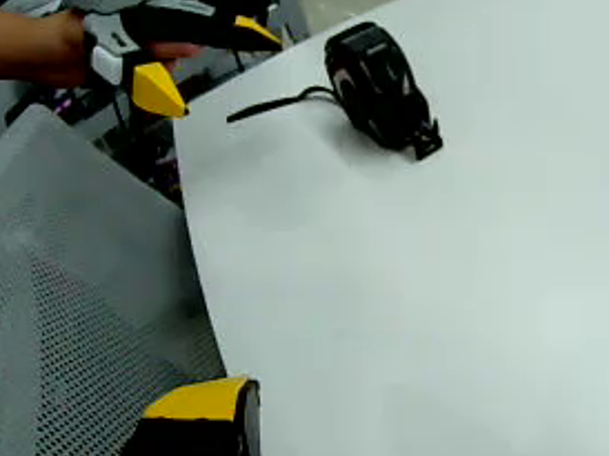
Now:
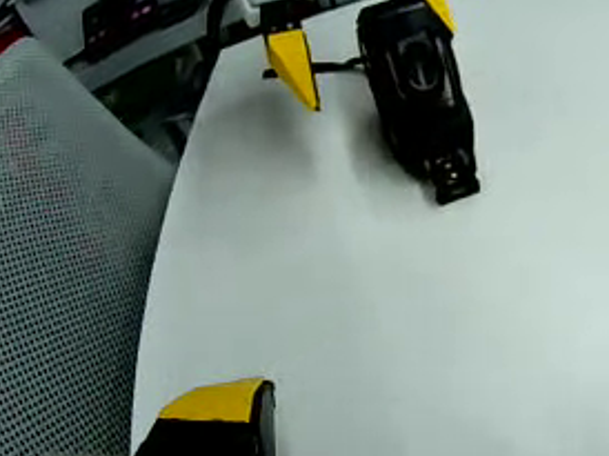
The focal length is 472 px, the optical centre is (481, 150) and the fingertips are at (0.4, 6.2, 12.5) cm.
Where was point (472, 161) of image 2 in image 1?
[433, 126]
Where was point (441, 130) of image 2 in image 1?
[409, 110]
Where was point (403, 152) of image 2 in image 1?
[383, 134]
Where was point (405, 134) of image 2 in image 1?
[383, 120]
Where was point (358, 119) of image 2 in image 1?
[332, 127]
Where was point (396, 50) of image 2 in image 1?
[367, 57]
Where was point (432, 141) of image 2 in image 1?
[405, 120]
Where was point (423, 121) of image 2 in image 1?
[396, 106]
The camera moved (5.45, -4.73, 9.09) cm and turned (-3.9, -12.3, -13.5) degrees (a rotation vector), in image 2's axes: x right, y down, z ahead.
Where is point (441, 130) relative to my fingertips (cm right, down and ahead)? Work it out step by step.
Same point in image 1: (409, 110)
Lens distortion: small
Without the rotation = (409, 110) rotated by (3.9, 12.3, 13.5) degrees = (525, 74)
Disparity in x = 525 - 441 = 84 px
Pixels from centre = 525 - 481 = 44 px
Depth = (focal length * move right - pixels from centre * move ahead) / disparity = (472 * 5.45 - 44 * 9.09) / 84 = (2572.4 - 399.96) / 84 = 2172.44 / 84 = 25.9 cm
Right of the camera = (x - centre x) * depth / focal length = (441 - 481) * 25.9 / 472 = -2.2 cm
Down from the camera = (y - centre y) * depth / focal length = (130 - 150) * 25.9 / 472 = -1.1 cm
From the fingertips = (right, down, depth) - fingertips = (-2.2, -1.1, 25.9) - (0.4, 6.2, 12.5) = (-2.6, -7.3, 13.4) cm
Between the fingers? no
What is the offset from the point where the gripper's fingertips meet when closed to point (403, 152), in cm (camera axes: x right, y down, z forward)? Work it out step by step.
Same point in image 1: (383, 134)
Lens distortion: small
Without the rotation = (383, 134) rotated by (3.9, 12.3, 13.5) degrees = (495, 92)
Disparity in x = 495 - 403 = 92 px
Pixels from centre = 495 - 481 = 14 px
Depth = (focal length * move right - pixels from centre * move ahead) / disparity = (472 * 5.45 - 14 * 9.09) / 92 = (2572.4 - 127.26) / 92 = 2445.14 / 92 = 26.6 cm
Right of the camera = (x - centre x) * depth / focal length = (403 - 481) * 26.6 / 472 = -4.4 cm
Down from the camera = (y - centre y) * depth / focal length = (152 - 150) * 26.6 / 472 = 0.1 cm
From the fingertips = (right, down, depth) - fingertips = (-4.4, 0.1, 26.6) - (0.4, 6.2, 12.5) = (-4.8, -6.1, 14.1) cm
Between the fingers? no
